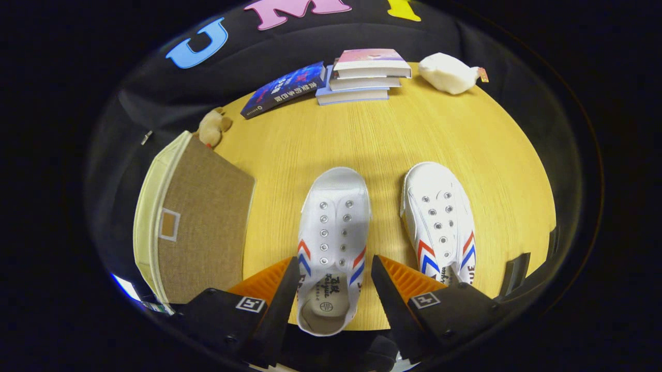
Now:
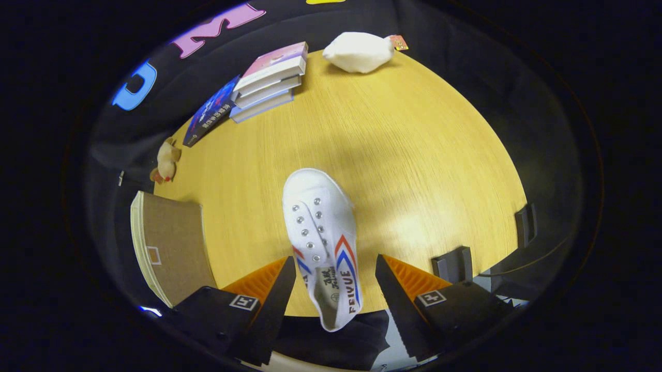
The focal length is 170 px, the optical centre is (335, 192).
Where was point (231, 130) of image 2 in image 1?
[312, 110]
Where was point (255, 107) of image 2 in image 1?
[348, 94]
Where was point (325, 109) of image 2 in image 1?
[425, 115]
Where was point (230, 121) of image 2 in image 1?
[311, 101]
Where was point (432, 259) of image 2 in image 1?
[503, 261]
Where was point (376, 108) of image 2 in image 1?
[467, 126]
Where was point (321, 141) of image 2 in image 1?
[427, 142]
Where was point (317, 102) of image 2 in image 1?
[416, 108]
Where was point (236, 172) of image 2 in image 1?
[320, 151]
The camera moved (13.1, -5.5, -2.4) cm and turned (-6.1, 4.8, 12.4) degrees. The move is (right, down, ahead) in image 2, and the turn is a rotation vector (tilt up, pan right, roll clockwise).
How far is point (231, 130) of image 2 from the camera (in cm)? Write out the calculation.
In image 1: (312, 110)
Lens distortion: too large to triangulate
Estimated depth ≈ 34.2 cm
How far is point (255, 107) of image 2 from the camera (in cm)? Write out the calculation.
In image 1: (348, 94)
Lens distortion: too large to triangulate
Estimated depth ≈ 31.3 cm
